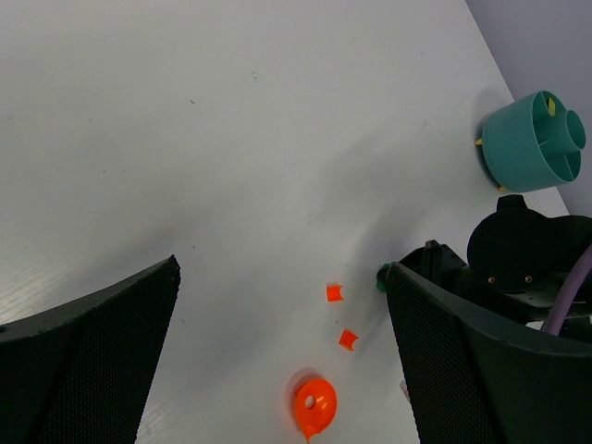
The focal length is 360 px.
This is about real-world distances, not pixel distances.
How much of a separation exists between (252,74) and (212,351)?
28.6cm

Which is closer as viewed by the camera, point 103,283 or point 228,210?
point 103,283

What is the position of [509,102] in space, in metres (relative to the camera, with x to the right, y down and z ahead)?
(0.411, -0.234, 0.687)

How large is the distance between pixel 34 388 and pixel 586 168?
35.92 inches

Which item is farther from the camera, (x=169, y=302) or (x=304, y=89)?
(x=304, y=89)

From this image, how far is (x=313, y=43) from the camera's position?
446 mm

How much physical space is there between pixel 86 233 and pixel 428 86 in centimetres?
51.1

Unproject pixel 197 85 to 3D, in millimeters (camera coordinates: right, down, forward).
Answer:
(-96, -137, 355)

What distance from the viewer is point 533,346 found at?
0.215ft

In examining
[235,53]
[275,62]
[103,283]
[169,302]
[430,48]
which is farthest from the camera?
[430,48]

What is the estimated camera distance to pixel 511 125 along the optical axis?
1.763 ft

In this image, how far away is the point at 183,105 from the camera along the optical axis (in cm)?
34.4

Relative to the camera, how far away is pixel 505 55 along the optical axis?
699 millimetres

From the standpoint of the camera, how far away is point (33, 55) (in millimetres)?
286

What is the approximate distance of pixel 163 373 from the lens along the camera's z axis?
294 mm

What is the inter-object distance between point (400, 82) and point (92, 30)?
1.290 feet

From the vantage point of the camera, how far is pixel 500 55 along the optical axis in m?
0.704

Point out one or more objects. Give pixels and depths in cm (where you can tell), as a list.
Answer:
- green lego [381, 278]
- teal bowl [532, 141]: 51.0 cm
